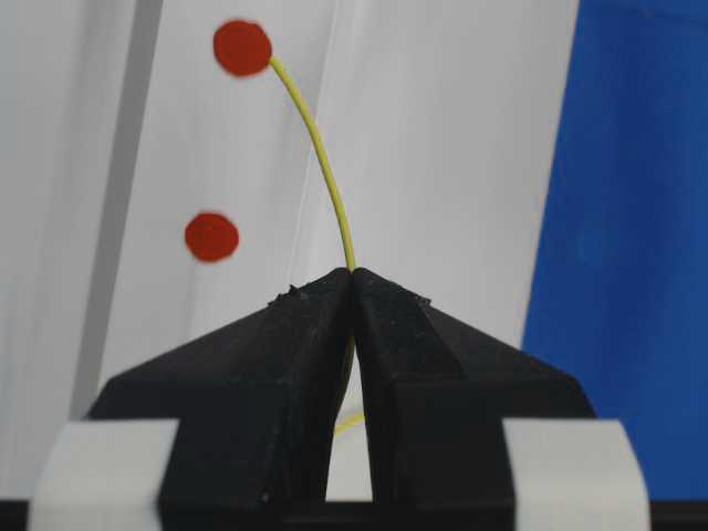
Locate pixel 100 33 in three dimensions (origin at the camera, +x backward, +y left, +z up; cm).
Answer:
(-24.1, 8.3, 7.8)

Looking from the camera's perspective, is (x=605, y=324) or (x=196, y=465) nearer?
(x=196, y=465)

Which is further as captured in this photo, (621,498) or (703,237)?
(703,237)

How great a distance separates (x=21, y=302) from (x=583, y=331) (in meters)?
0.204

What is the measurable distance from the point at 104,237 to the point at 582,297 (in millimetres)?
175

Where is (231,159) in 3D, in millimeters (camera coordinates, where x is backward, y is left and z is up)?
(-224, 35, 32)

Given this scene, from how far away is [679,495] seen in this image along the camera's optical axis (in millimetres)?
263

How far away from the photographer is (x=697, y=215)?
0.258 metres

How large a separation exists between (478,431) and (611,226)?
0.703 ft

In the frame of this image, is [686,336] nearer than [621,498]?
No

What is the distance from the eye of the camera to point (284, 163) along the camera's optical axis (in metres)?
0.227

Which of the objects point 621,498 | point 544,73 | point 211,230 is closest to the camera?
point 621,498

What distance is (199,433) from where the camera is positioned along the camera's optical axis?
6.9 centimetres

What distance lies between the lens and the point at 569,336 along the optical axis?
0.266 meters

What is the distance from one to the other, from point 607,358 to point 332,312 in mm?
177

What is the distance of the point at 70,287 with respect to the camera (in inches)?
9.56

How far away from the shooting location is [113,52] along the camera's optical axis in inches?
9.53

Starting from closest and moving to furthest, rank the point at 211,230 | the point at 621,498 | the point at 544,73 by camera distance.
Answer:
the point at 621,498 < the point at 211,230 < the point at 544,73

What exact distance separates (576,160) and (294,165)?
0.358 ft

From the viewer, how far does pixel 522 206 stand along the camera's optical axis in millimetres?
259

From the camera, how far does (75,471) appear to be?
0.065m

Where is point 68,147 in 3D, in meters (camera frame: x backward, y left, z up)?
(-0.242, 0.094, 0.039)

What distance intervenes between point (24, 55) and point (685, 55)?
0.235 metres
